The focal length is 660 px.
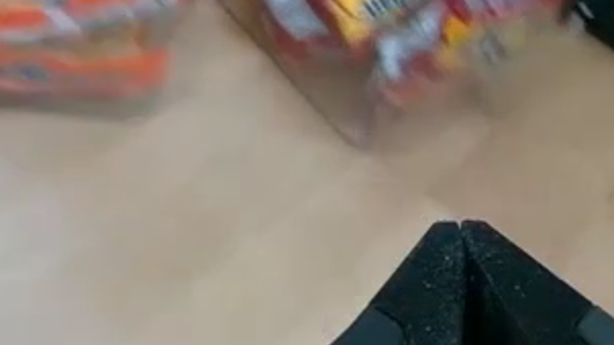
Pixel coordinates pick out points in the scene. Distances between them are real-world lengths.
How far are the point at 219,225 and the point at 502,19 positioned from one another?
0.672 ft

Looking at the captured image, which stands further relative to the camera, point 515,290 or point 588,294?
point 588,294

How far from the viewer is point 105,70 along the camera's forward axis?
373 millimetres

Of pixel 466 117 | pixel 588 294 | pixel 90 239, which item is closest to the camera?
pixel 90 239

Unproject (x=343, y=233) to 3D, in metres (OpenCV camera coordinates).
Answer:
(0.022, 0.035, 0.391)

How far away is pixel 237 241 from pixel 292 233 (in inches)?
1.26

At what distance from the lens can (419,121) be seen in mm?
467

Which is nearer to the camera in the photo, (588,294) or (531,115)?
(588,294)

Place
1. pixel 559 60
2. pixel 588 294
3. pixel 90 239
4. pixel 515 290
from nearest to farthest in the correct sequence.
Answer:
1. pixel 515 290
2. pixel 90 239
3. pixel 588 294
4. pixel 559 60

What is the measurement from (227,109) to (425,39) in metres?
0.132

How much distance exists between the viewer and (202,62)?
0.445m

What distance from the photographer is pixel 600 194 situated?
0.474m

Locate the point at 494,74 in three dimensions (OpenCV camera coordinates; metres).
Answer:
(0.155, -0.081, 0.529)

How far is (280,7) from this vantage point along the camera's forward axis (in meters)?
0.445

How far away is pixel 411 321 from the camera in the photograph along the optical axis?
0.232 feet

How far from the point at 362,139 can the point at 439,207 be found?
68mm

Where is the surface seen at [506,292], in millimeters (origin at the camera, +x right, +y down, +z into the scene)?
(24, 14, 77)

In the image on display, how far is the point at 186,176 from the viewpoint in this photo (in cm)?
38.6

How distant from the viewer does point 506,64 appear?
54.2 cm

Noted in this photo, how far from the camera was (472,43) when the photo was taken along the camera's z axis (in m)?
0.379

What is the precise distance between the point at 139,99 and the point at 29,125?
62 millimetres

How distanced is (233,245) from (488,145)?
0.692ft

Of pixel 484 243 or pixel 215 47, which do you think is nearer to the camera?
pixel 484 243
